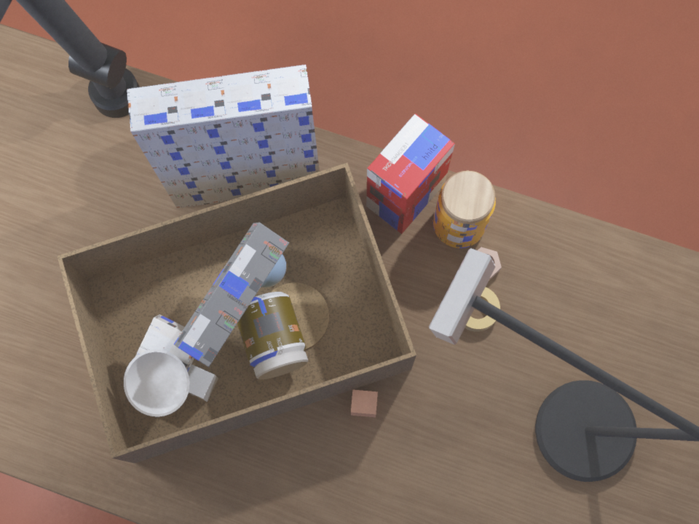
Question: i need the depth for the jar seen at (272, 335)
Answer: 1.21 m

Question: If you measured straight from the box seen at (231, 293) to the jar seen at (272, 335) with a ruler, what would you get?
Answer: 0.08 m

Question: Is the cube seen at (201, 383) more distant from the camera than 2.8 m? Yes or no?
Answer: no

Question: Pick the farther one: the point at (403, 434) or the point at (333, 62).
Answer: the point at (333, 62)

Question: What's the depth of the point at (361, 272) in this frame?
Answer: 1.32 m

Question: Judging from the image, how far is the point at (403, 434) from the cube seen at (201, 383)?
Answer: 0.27 m

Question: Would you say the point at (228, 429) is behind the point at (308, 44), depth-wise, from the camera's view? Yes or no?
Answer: no

